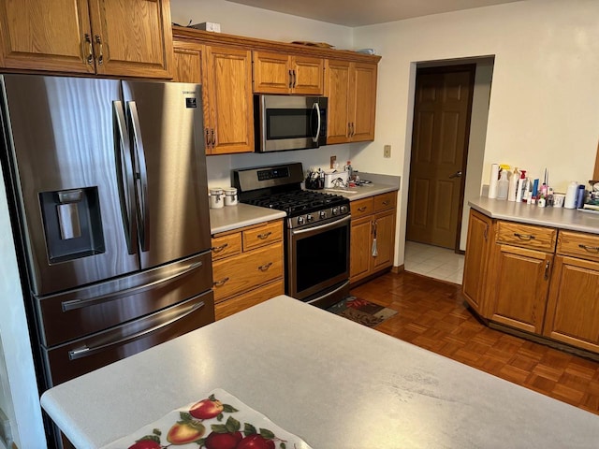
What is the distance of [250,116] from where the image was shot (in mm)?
3111

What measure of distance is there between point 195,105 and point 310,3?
1676 mm

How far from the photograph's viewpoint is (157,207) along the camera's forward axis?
2.11 m

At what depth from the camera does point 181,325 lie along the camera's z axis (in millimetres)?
2346

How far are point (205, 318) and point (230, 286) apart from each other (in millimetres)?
334

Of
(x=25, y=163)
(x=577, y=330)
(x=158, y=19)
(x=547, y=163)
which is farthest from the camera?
(x=547, y=163)

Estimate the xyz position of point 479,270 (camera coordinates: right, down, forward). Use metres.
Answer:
(1.40, 0.36, 3.30)

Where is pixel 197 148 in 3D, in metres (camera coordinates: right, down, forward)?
(-0.55, -0.41, 2.27)

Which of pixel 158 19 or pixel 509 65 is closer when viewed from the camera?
pixel 158 19

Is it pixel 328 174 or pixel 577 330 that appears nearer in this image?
pixel 577 330

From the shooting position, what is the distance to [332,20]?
3.98 metres

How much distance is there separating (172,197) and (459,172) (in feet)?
12.2

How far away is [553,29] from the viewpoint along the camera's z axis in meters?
3.19

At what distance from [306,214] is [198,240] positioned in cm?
105

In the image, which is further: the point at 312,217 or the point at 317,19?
the point at 317,19

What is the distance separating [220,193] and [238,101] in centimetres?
68

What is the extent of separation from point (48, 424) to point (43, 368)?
0.28m

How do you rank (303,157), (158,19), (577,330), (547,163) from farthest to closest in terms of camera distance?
(303,157), (547,163), (577,330), (158,19)

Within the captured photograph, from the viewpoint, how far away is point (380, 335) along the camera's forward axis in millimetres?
1295

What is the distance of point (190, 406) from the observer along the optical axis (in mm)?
944

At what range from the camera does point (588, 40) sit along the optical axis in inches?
120

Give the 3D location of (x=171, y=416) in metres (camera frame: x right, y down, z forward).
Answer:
(-0.27, 0.41, 0.91)

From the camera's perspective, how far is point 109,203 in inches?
75.0
